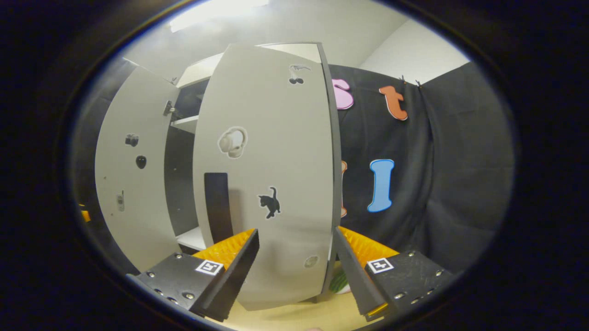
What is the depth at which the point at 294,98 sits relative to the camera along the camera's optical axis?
280 millimetres

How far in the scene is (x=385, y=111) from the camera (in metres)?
0.685

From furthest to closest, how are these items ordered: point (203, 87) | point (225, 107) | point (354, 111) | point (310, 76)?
point (354, 111) > point (203, 87) > point (310, 76) > point (225, 107)

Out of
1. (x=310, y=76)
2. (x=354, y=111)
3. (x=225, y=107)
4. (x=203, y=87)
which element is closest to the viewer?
(x=225, y=107)

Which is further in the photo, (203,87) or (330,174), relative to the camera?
(203,87)

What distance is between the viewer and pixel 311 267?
0.948ft

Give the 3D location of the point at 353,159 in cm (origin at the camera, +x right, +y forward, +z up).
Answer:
(28.7, 68.9, 5.3)

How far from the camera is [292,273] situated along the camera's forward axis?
0.905 feet

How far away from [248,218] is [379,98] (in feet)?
3.100

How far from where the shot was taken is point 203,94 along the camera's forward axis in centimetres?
43.5

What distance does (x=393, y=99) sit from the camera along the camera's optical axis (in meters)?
0.684

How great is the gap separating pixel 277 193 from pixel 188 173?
426mm

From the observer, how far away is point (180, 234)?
364 mm

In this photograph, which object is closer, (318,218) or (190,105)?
(318,218)

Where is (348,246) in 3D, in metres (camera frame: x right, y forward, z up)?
(0.046, 0.106, -0.076)

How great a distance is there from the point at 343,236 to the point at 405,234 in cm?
101.3

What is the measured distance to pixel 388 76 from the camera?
69.1 cm

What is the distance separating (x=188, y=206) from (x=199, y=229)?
133 mm

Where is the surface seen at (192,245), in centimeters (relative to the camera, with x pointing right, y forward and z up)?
(-34.8, 34.1, -29.2)

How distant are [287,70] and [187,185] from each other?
551mm

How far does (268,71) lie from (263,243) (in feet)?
1.373

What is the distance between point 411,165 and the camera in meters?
0.687

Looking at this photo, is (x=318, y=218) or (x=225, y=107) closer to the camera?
(x=225, y=107)
